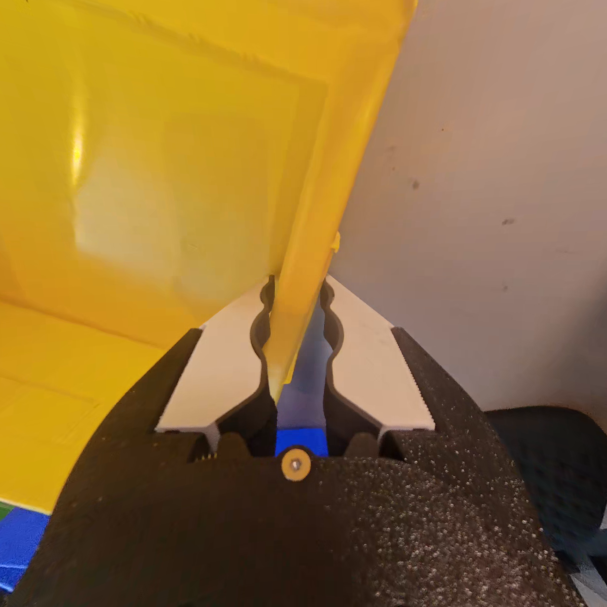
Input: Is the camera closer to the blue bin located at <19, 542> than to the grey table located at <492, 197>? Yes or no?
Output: no
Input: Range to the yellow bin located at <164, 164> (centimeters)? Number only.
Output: 13.4
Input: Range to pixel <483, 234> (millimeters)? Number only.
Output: 133
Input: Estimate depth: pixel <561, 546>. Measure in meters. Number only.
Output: 0.225
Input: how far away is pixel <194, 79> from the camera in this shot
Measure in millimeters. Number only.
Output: 114
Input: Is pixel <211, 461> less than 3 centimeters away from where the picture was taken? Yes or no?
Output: no
